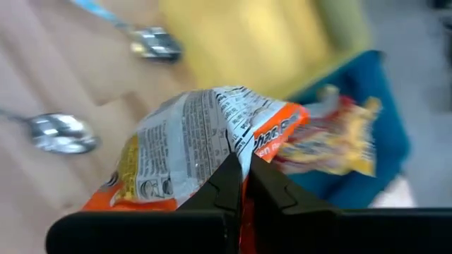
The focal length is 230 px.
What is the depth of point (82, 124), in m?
0.242
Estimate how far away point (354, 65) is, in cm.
36.4
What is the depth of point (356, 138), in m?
0.326
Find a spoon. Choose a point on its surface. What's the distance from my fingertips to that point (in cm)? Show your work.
Where the fingertips would meet: at (247, 164), depth ≈ 10.9 cm
Spoon: at (61, 134), depth ≈ 23.0 cm
Forward = object depth - fingertip depth = 23.0 - 10.9 = 12.1 cm
Right of the fingertips ≈ -17.5 cm
Down from the fingertips ≈ -0.9 cm
Total distance = sqrt(forward^2 + right^2 + down^2) = sqrt(12.1^2 + (-17.5)^2 + (-0.9)^2) = 21.3 cm
